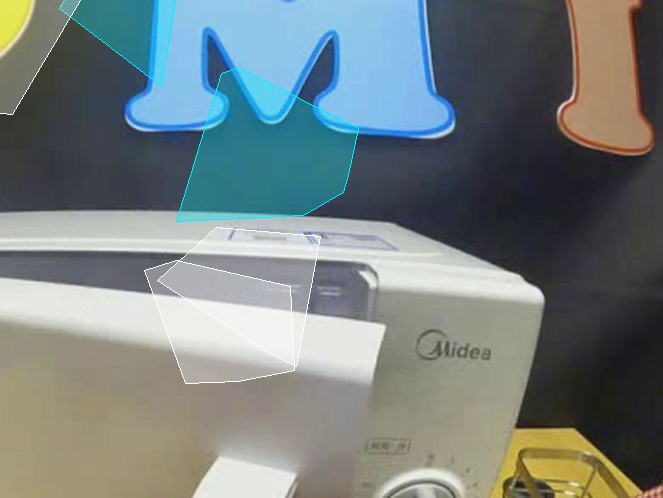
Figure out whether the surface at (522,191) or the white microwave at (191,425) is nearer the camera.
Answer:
The white microwave at (191,425)
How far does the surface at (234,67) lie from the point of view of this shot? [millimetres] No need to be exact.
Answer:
528 mm
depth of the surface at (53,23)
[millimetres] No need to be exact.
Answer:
513 mm
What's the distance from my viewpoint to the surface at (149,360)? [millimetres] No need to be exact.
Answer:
114 mm
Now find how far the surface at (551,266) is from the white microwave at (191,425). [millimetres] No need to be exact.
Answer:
511 mm
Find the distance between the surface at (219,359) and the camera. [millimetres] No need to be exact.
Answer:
112 mm
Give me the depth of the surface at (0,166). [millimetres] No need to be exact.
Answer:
521 mm
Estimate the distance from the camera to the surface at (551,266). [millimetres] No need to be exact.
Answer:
553 mm
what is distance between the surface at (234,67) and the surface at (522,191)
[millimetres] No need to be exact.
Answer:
312 mm
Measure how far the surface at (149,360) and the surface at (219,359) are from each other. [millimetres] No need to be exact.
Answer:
16 mm
